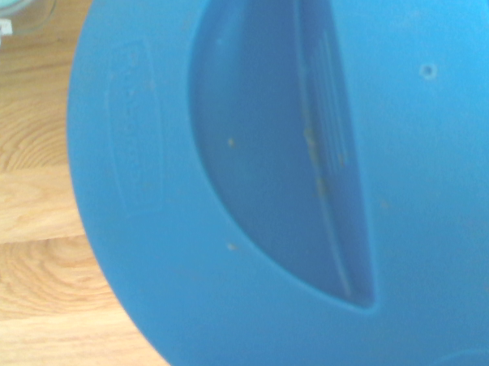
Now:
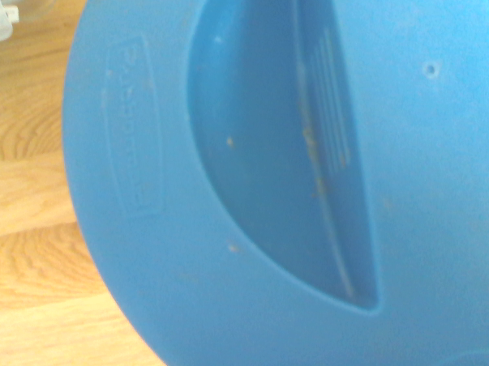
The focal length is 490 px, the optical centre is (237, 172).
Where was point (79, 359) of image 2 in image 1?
out of view
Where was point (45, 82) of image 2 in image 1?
[33, 96]
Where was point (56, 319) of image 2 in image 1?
[18, 336]
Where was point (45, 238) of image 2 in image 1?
[16, 253]
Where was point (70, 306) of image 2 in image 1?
[33, 324]
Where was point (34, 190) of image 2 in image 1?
[10, 204]
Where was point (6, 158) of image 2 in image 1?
out of view
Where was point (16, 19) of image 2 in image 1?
[9, 32]
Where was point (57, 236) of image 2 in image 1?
[28, 252]
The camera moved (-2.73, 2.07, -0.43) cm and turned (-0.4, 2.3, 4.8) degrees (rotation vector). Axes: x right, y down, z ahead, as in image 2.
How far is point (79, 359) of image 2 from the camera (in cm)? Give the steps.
Match in image 1: out of view, so can't triangulate
Estimated depth ≈ 31.4 cm
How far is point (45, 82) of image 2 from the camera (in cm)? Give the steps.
Match in image 1: (33, 96)
Lens distortion: small
With the camera's turn undone = (33, 96) rotated by (0.4, -2.3, -4.8) degrees = (3, 110)
Parallax in x = 3 - 45 = -42 px
Pixels from centre = 3 - 237 = -234 px
Depth = (focal length · move right - pixels from centre · move ahead) / parallax = (490 · (-2.73) - (-234) · (-0.43)) / (-42) = (-1337.7 - 100.62) / (-42) = -1438.32 / (-42) = 34.2 cm
